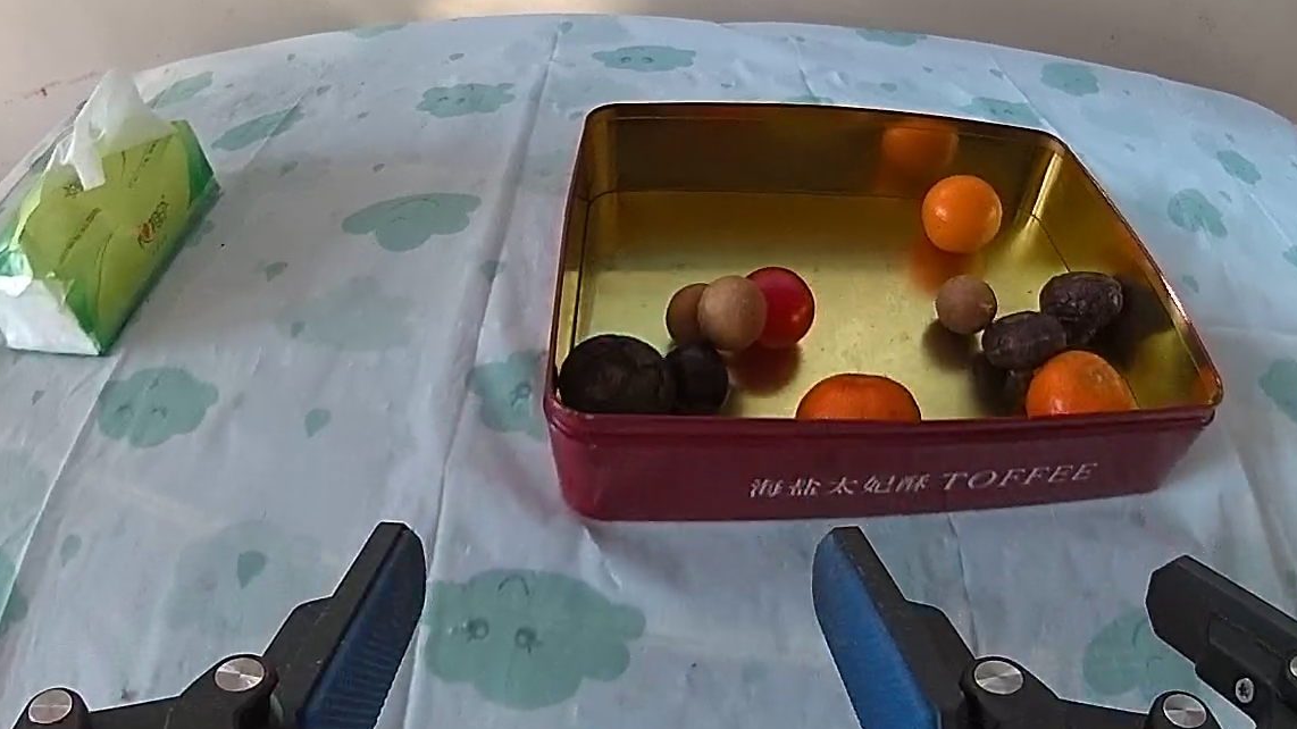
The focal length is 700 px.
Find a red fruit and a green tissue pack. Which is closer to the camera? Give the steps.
Red fruit: pixel (785, 295), depth ≈ 24.8 cm
Green tissue pack: pixel (123, 187), depth ≈ 28.0 cm
Compare the depths: 24.8 < 28.0
Closer to the camera: red fruit
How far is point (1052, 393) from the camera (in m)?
0.211
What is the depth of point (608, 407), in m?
0.217
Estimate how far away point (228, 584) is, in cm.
20.1
